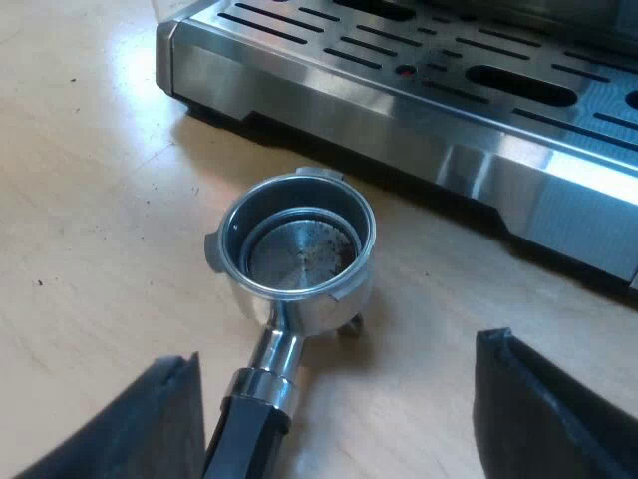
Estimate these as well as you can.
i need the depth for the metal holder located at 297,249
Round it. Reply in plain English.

25 cm, roughly.

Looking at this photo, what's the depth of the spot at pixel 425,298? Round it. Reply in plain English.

Maybe 29 cm.

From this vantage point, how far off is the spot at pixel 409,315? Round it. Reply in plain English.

I'd say 28 cm.

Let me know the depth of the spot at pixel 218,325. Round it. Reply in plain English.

Its depth is about 28 cm.

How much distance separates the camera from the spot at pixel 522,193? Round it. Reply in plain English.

Its depth is about 28 cm.

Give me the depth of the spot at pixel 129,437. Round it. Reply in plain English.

Depth: 8 cm.

